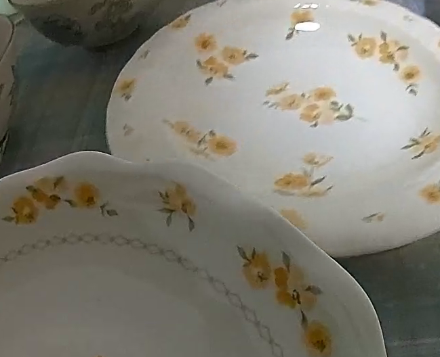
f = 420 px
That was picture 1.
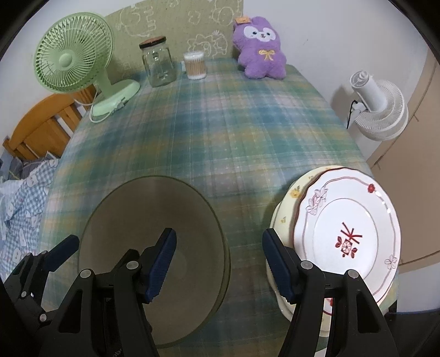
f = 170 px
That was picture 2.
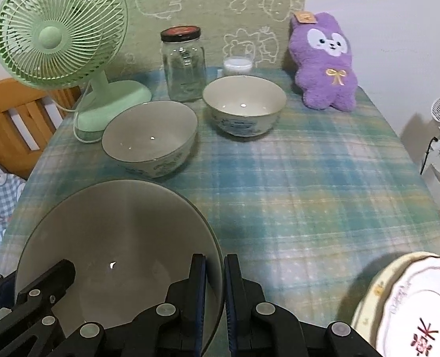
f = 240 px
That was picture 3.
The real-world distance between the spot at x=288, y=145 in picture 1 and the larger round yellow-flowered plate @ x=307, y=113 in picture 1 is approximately 27 mm.
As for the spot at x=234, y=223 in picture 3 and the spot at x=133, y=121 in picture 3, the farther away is the spot at x=133, y=121 in picture 3.
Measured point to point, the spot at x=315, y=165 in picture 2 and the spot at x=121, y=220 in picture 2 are 272 mm apart.
